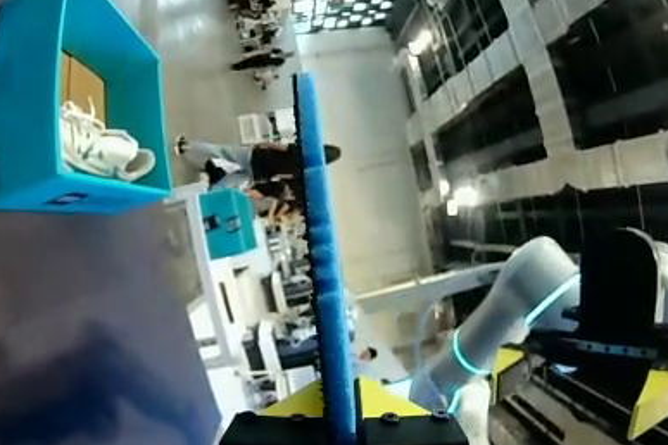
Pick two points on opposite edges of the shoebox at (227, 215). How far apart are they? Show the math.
True size ≈ 28.0 cm
Edges: (222, 190), (236, 254)
Size in pixels = √((236 − 222)² + (254 − 190)²) = 66 px
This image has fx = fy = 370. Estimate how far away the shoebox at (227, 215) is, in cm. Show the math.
Distance from the camera = focal length × true size ÷ size in pixels = 370 × 28.0 ÷ 66 = 157.0 cm
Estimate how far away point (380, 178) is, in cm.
836.6
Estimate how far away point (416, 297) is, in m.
7.707
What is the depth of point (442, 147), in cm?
875.8
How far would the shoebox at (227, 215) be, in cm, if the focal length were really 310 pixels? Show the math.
Distance from the camera = focal length × true size ÷ size in pixels = 310 × 28.0 ÷ 66 = 131.5 cm
